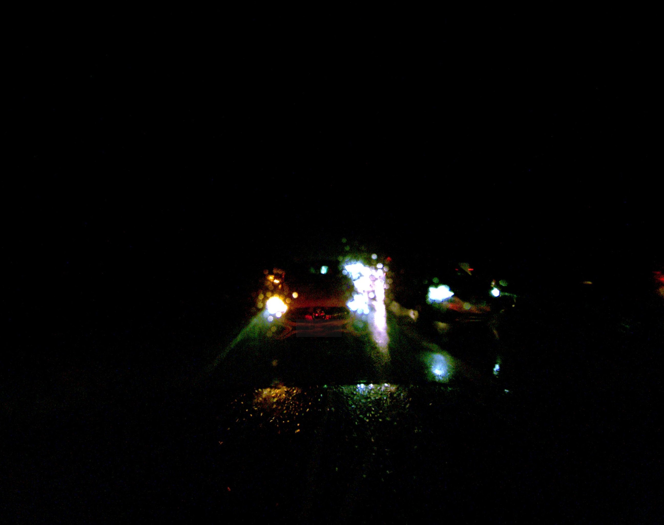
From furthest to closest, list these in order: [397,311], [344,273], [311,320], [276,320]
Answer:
[397,311] > [344,273] > [276,320] > [311,320]

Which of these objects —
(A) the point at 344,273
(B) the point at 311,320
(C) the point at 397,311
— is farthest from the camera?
(C) the point at 397,311

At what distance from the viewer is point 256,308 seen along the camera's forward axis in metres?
7.48

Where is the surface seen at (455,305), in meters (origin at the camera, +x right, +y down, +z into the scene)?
(2.50, 0.83, 4.77)

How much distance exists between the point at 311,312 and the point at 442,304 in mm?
2914

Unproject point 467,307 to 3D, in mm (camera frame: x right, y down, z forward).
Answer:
(2720, 863, 4733)

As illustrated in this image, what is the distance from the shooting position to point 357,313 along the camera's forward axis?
4204 millimetres

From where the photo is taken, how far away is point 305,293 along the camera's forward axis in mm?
4548

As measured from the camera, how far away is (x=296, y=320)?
379 cm

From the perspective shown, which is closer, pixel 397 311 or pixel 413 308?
pixel 413 308

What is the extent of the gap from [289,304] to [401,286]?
365 centimetres

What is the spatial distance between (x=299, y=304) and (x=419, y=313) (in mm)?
3058

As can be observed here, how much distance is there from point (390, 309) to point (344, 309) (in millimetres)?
3953

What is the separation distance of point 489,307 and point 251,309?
21.3 feet

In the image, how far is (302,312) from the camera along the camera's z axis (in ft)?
12.4

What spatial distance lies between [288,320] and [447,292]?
341 centimetres

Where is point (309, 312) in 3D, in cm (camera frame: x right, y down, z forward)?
(-38, 76, 374)

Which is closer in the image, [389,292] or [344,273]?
[344,273]

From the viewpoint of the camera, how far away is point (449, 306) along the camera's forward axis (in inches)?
190

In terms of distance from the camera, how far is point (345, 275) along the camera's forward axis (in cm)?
542

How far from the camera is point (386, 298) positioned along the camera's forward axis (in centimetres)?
802

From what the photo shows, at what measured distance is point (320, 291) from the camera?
184 inches

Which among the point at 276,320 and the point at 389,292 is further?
the point at 389,292
